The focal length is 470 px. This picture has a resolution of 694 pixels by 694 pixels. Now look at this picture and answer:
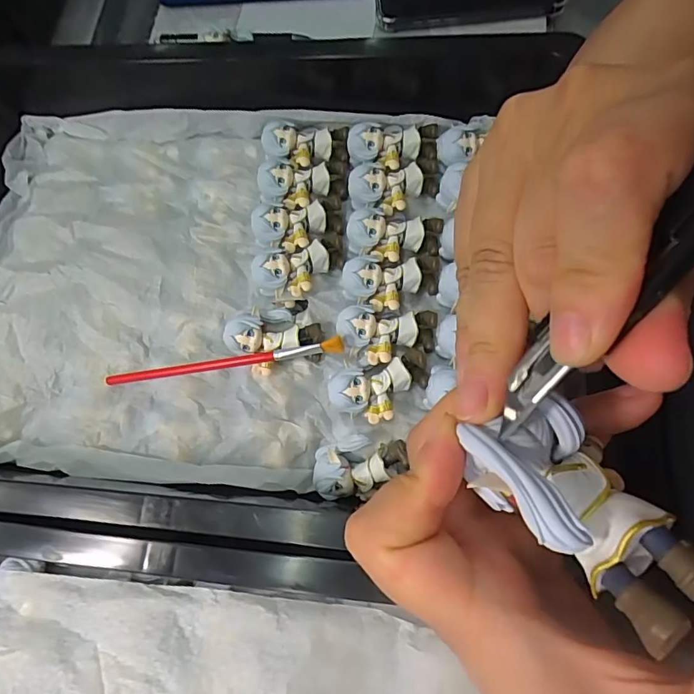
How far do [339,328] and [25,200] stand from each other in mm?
269

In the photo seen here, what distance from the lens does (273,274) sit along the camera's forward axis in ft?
0.995

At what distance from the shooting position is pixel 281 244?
1.060 ft

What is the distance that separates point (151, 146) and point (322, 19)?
21.3 cm

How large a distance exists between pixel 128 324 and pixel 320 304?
135mm

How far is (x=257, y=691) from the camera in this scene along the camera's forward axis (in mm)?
252

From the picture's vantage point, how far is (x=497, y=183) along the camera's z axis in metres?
0.122

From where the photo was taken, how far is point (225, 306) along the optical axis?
32.3 centimetres

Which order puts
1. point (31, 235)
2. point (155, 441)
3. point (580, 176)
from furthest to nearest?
1. point (31, 235)
2. point (155, 441)
3. point (580, 176)

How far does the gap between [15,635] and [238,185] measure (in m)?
0.323

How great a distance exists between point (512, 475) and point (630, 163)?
2.63 inches

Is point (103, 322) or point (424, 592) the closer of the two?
point (424, 592)

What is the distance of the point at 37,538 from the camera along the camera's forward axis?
23.7cm

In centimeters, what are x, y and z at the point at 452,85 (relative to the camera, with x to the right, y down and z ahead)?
(7.6, -19.0, 33.8)

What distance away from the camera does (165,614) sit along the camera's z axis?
0.269m

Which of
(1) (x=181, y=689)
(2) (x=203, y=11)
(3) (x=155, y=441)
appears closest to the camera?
(1) (x=181, y=689)

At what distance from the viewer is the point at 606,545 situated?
0.101 m

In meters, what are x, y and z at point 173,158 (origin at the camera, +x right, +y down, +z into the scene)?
(-0.136, -0.148, 0.361)

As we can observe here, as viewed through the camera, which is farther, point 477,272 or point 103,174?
point 103,174

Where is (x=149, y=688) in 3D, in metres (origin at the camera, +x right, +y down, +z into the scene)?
(-0.109, 0.188, 0.257)

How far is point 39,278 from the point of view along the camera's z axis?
0.321 meters

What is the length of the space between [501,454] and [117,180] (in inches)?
14.36
